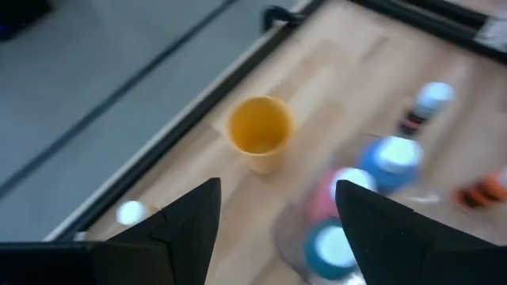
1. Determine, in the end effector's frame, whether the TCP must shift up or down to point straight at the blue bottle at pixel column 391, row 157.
down
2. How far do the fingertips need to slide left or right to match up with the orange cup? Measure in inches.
left by 0.1 inches
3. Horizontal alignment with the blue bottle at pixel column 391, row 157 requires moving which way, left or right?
right
